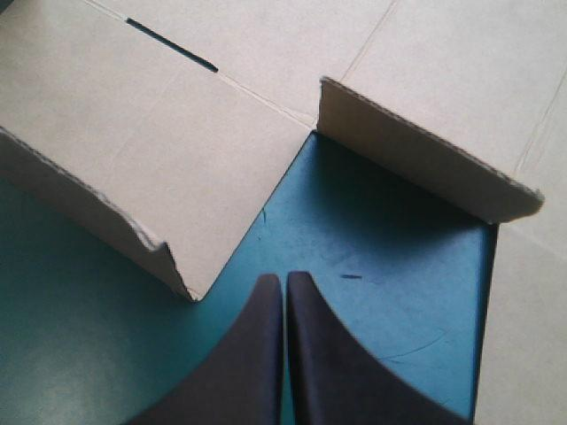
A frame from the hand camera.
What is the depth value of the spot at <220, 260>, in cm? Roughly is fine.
21
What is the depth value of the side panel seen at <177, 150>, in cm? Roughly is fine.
22
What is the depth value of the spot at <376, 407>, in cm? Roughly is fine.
6
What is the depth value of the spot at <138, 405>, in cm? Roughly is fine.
19
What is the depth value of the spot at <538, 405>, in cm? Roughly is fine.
20
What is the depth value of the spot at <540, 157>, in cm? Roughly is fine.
24
